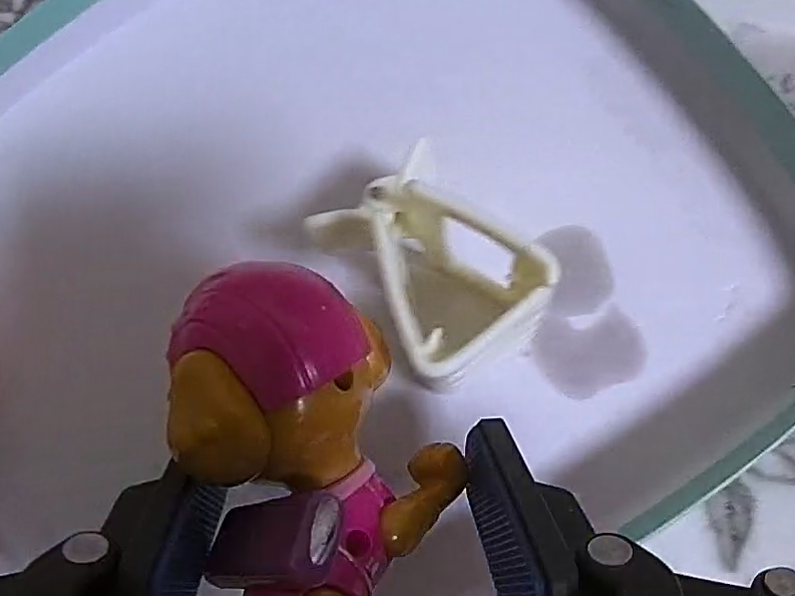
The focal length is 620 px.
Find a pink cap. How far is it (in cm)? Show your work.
Location: (281, 324)
Edge pixels: (191, 294), (348, 370)
Span in the image = sqrt((348 - 191)^2 + (370 - 294)^2) = 174 px
Physical span ≈ 2.9 cm
Distance = focal length * physical span / span in the image = 620 * 2.9 / 174 = 10.3 cm
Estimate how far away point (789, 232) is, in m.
0.134
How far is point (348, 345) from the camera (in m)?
0.100
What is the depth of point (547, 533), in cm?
8.0
